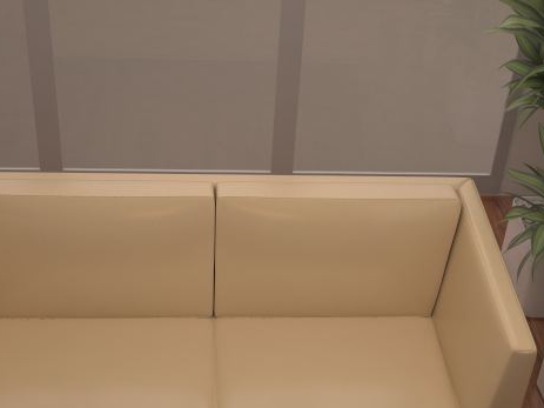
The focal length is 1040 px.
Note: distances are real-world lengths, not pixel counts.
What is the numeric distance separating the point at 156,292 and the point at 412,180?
936 millimetres

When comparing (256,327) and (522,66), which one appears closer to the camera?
(256,327)

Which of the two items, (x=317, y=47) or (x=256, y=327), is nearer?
(x=256, y=327)

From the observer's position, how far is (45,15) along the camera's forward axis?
4188 mm

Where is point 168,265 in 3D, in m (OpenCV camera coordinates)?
(-0.33, 0.20, 3.36)

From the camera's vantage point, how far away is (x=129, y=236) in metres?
3.30

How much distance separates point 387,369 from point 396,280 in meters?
0.32

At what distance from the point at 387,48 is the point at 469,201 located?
1.16m

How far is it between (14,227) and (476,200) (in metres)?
1.49

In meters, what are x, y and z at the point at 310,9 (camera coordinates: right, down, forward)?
(0.16, -0.79, 4.25)

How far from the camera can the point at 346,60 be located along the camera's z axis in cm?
439

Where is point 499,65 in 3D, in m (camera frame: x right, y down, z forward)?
(0.98, -0.59, 4.45)

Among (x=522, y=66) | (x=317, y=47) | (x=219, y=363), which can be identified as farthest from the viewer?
(x=317, y=47)

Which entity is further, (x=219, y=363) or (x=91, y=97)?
(x=91, y=97)

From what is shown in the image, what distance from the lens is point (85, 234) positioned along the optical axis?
10.8 feet

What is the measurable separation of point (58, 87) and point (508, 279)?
217cm

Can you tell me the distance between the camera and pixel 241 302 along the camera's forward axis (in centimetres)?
346

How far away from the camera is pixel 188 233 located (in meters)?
3.33

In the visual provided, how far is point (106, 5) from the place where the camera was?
13.7ft

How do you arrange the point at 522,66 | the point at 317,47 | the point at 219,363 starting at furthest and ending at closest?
the point at 317,47 → the point at 522,66 → the point at 219,363

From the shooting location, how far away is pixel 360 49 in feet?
14.3

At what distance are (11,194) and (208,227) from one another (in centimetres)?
62

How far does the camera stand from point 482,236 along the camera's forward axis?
10.7 feet
